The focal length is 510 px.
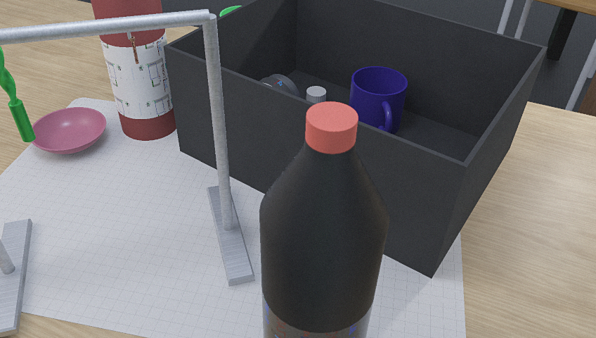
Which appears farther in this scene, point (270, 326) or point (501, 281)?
point (501, 281)

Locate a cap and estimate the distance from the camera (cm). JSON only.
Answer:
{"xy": [316, 94], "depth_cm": 84.6}

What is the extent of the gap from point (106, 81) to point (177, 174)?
0.974 feet

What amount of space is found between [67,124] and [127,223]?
24.1 centimetres

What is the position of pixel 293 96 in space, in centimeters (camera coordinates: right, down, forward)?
(-0.5, -8.1, 56.9)

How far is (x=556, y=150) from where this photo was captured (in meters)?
0.79

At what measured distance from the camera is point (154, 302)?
1.840 ft

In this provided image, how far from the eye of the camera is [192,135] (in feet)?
2.36

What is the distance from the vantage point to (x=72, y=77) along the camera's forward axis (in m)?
0.91

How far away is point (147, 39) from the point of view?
680 millimetres

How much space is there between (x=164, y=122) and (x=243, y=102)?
0.20 metres

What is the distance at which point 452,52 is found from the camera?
2.457 feet

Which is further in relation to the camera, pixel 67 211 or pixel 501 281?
pixel 67 211

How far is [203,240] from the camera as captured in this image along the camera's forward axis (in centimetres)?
63.0

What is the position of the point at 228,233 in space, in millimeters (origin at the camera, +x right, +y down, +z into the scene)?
(-84, 78, 624)

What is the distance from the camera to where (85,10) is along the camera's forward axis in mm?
1123

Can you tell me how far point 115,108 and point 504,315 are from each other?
64.7cm

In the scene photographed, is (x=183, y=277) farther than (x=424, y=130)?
No

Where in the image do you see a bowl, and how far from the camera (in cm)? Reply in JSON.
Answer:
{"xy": [69, 129], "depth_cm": 78.6}

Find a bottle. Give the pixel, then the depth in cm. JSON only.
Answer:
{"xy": [322, 234], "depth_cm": 31.0}

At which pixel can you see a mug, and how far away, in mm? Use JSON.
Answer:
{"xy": [377, 103], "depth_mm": 750}
